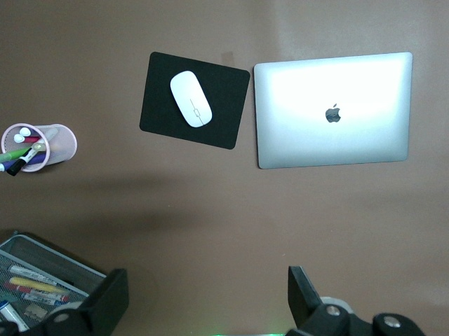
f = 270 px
Estimate the laptop at pixel (327,111)'s real width, not how big it looks in the image. In m, please. No need to be exact. Answer in JSON. -> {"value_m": 0.21}
I need the length of the laptop at pixel (327,111). In m, please. No need to be exact. Answer in JSON. -> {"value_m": 0.30}
distance from camera to the laptop at pixel (327,111)? In m, please. No need to be exact. Answer in JSON. -> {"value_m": 0.54}
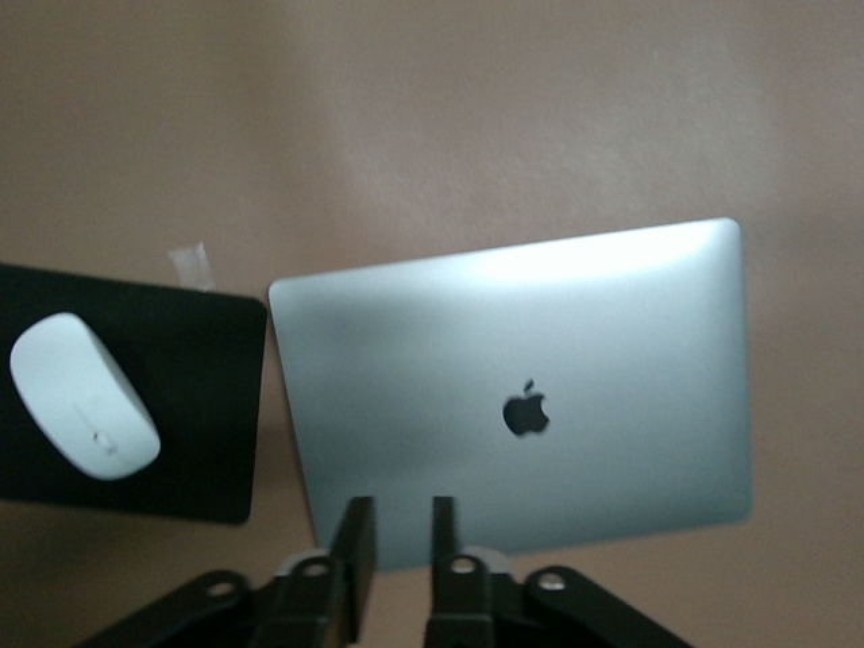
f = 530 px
distance from camera to the laptop at pixel (554,385)? In m, please. No need to be exact. Answer in JSON. -> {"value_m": 0.34}
